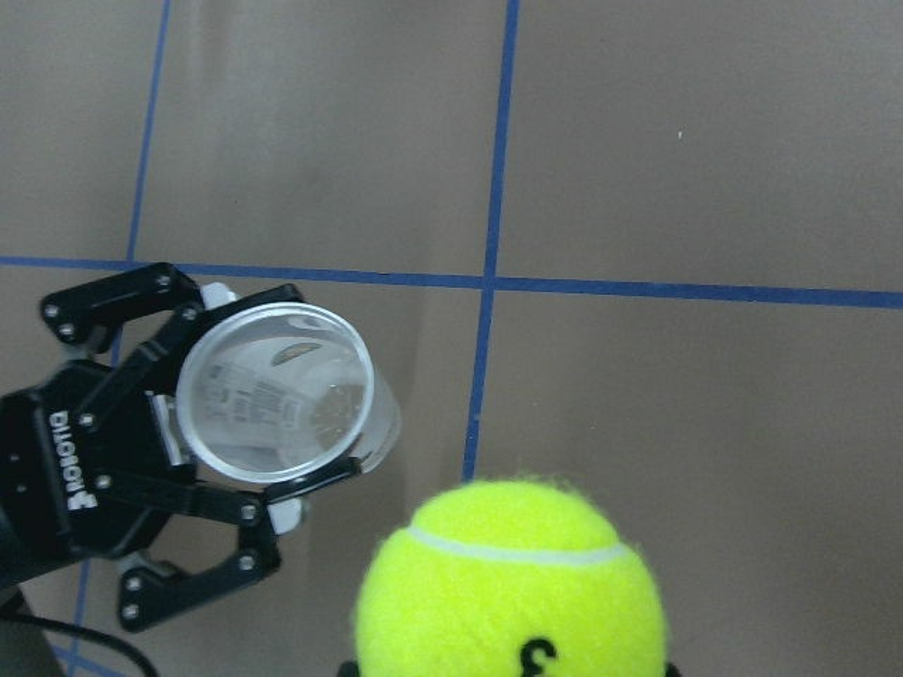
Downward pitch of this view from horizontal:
65°
